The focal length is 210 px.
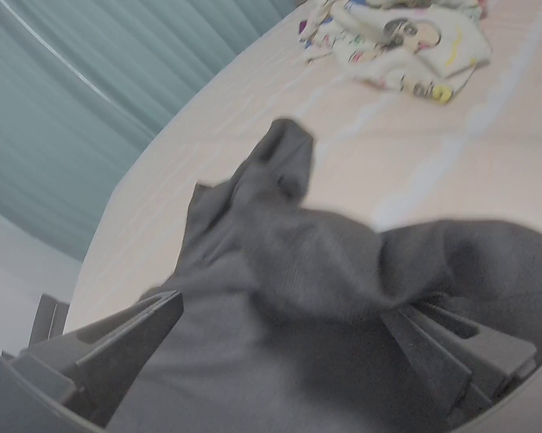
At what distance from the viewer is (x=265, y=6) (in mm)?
906

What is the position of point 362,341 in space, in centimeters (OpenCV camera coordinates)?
(4.0, 5.7, 8.2)

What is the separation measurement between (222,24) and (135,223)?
1303mm

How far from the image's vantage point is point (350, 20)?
15.2cm

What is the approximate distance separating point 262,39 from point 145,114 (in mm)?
934

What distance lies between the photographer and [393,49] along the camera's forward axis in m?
0.119

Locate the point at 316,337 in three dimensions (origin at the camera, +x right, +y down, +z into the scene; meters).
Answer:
(0.022, 0.060, 0.095)

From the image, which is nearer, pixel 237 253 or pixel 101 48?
pixel 237 253

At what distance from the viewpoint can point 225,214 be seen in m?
0.175

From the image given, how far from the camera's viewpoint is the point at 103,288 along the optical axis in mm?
336

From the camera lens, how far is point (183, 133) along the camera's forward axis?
50.7 cm

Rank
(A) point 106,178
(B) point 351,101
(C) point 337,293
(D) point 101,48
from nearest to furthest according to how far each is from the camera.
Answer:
(C) point 337,293, (B) point 351,101, (D) point 101,48, (A) point 106,178

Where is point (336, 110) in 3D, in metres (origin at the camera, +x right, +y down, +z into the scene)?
(0.060, -0.095, 0.166)

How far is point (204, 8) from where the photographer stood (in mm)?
818

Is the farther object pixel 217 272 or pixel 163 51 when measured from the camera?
pixel 163 51

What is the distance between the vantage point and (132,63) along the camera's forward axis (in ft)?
2.940

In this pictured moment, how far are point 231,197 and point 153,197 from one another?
0.286m

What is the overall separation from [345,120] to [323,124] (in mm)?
21

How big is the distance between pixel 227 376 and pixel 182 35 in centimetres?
149.7

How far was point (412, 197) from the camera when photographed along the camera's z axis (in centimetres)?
9.7

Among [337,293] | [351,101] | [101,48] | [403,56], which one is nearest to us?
[337,293]

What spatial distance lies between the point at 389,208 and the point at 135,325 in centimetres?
12.7

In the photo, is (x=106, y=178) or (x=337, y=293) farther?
(x=106, y=178)
